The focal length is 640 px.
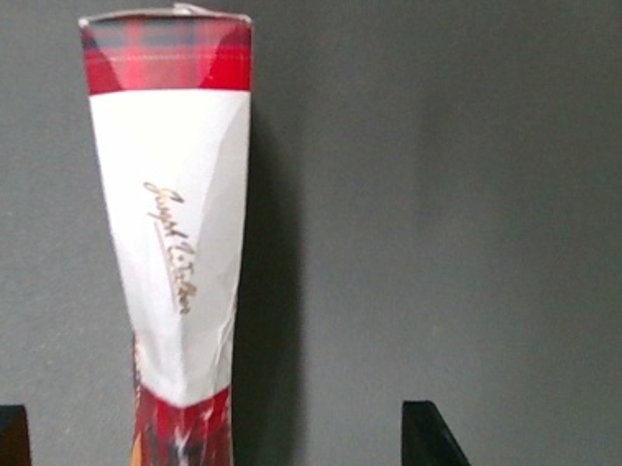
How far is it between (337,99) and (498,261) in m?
0.093

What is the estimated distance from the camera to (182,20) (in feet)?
0.474

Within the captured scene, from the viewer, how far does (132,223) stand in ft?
0.475

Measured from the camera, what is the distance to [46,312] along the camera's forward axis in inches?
9.71

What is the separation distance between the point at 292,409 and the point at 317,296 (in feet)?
0.159

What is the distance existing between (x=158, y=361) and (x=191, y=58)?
0.233ft

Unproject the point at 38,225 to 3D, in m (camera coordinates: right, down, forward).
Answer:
(-0.107, -0.003, 0.241)

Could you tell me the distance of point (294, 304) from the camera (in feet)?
0.849

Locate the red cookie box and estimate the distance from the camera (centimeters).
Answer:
(181,296), 14.4 centimeters

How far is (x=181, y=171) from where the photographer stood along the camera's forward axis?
14.4 centimetres

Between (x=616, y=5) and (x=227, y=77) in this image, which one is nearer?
(x=227, y=77)

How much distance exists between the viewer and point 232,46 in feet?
0.479

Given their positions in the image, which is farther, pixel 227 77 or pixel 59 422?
pixel 59 422

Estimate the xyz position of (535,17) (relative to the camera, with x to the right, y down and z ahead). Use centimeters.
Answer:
(8.8, -8.5, 25.4)

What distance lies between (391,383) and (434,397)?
0.019 meters

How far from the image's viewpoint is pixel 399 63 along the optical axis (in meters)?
0.250

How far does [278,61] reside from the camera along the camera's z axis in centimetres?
24.4
